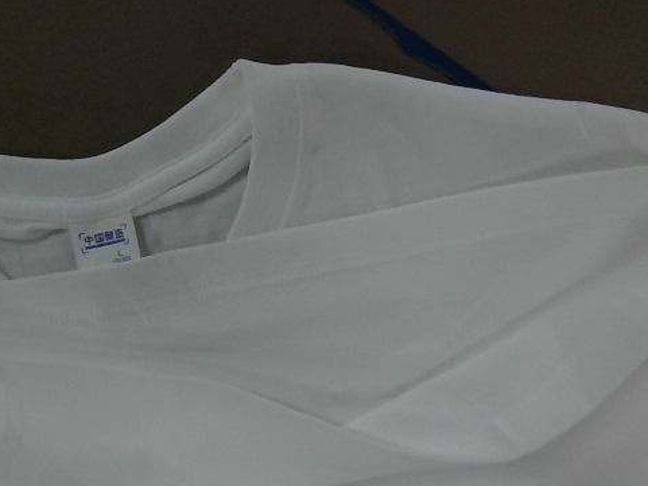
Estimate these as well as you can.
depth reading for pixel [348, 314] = 27.7 centimeters.
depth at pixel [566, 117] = 26.3 centimeters.
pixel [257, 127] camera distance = 26.8 centimeters.
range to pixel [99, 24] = 26.7 centimeters.
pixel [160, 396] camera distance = 29.3 centimeters.
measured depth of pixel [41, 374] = 29.4 centimeters.
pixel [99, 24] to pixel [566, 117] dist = 20.3 centimeters.
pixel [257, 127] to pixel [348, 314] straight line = 9.1 centimeters.
